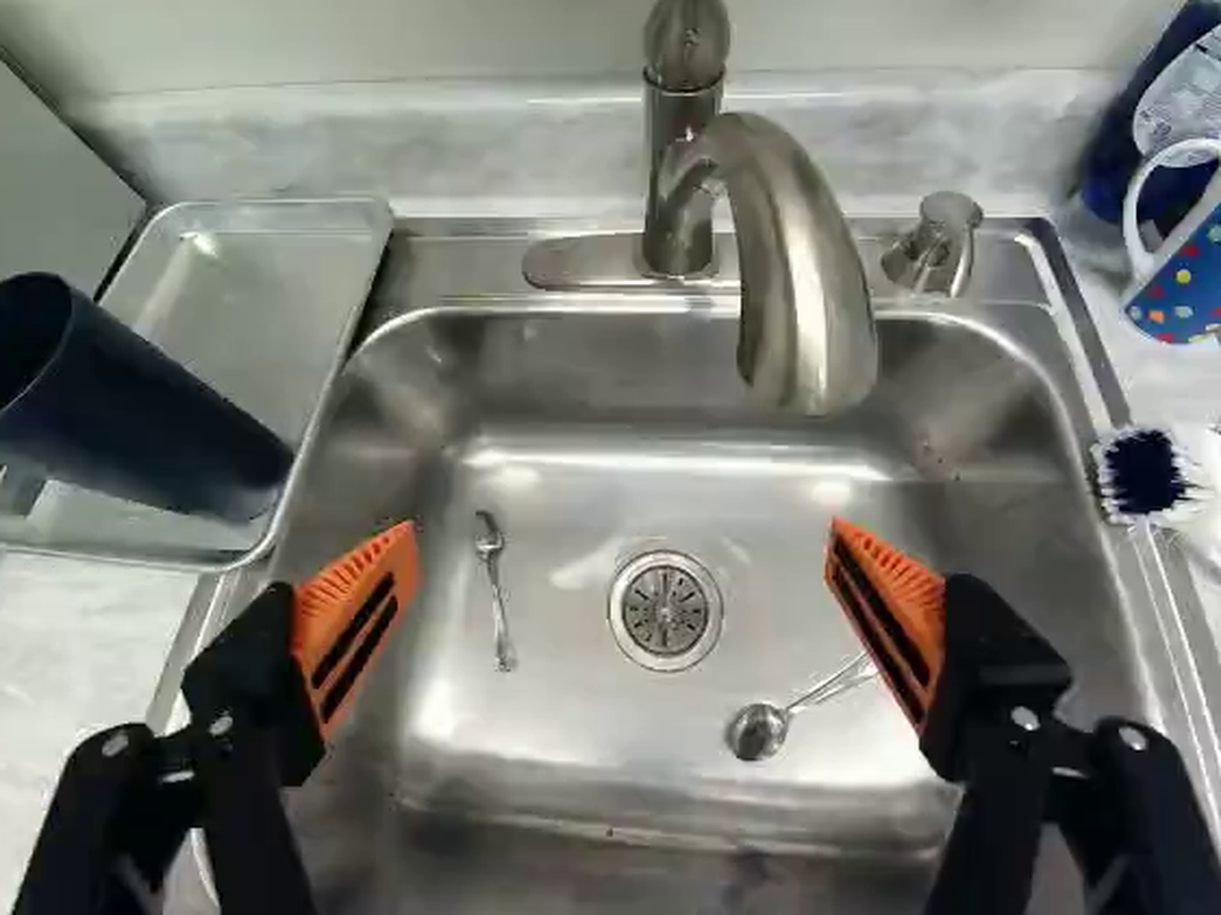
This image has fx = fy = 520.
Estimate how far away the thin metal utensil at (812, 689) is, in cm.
47.6
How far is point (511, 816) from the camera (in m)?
0.435
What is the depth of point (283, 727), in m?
0.113
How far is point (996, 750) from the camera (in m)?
0.098
